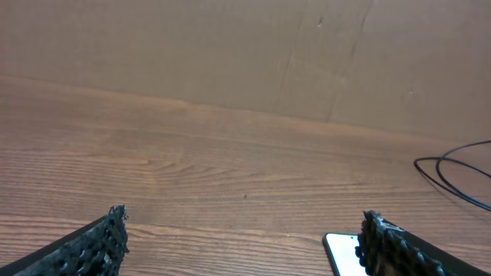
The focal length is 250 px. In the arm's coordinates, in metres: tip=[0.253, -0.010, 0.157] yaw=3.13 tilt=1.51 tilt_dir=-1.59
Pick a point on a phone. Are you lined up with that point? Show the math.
Phone: at (340, 242)
Spot straight below the gripper: below the image
Offset right in the image ≈ 0.152 m
Offset up in the image ≈ 0.140 m
Image right, in the arm's axes = (cos(yaw), sin(yaw)) = (cos(3.13), sin(3.13)) = (-1.000, 0.012)
Image up, in the arm's axes = (-sin(yaw), cos(yaw)) = (-0.012, -1.000)
Move = offset right × image right + offset up × image up = 0.152 × (-1.000, 0.012) + 0.140 × (-0.012, -1.000) = (-0.154, -0.138) m
New position = tip + move = (0.253, -0.010) + (-0.154, -0.138) = (0.099, -0.148) m
Distance to move = √((-0.154)² + (-0.138)²) = 0.207 m
Lined up (within 0.02 m)? 0.207 ≥ 0.02, so no
